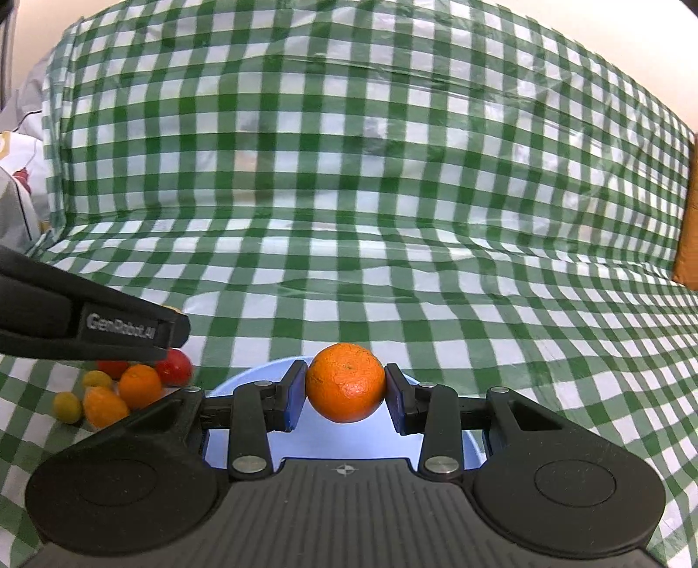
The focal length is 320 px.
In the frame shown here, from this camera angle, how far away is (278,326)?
29.8 cm

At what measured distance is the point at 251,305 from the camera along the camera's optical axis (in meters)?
0.317

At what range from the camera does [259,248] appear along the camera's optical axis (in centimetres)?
39.4

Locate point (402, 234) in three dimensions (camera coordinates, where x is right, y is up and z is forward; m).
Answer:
(0.081, 0.081, 0.454)

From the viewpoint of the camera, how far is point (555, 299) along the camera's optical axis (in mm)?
388

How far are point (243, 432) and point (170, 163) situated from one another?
48.0 centimetres

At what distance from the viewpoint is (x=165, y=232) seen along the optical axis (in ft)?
1.373

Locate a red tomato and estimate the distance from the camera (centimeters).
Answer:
[177,367], 22.8 centimeters

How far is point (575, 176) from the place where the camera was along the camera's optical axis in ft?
1.479

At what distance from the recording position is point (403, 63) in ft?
1.269

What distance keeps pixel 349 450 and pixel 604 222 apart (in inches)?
24.80

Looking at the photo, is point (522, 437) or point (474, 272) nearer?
point (522, 437)

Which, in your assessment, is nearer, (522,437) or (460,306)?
(522,437)

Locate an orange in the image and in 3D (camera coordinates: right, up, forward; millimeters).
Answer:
(345, 382), at (0, -36, 124)

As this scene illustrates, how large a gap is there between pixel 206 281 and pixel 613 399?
46.7 centimetres

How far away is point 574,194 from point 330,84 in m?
0.456

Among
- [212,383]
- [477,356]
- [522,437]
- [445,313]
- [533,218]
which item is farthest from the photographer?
[533,218]

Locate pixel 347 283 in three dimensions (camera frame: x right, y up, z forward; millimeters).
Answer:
(1, 9, 358)

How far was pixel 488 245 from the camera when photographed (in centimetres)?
47.8
